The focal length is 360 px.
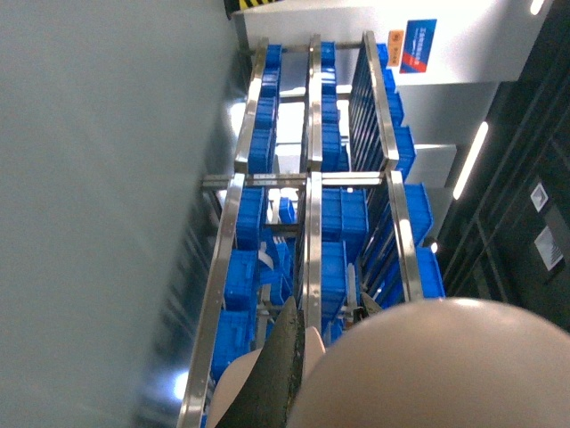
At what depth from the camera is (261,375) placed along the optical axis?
0.08 m

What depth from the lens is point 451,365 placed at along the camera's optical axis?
6.5 centimetres

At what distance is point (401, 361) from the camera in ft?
0.22

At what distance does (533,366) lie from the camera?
6.2 centimetres

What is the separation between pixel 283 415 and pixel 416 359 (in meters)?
0.03

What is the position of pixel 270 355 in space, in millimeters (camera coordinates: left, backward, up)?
(6, -84, -32)

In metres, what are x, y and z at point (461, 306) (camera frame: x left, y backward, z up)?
(-0.036, -0.076, -0.018)

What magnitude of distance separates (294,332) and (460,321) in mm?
40

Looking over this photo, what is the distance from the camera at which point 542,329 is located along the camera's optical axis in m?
0.07

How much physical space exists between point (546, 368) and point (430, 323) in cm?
2.0

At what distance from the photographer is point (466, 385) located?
61 millimetres

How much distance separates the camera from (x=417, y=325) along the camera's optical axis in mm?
73

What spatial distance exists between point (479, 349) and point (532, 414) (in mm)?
12

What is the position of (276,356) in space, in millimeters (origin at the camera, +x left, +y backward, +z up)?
(4, -84, -32)

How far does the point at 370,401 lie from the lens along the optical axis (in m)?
0.06

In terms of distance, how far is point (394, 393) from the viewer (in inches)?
2.49
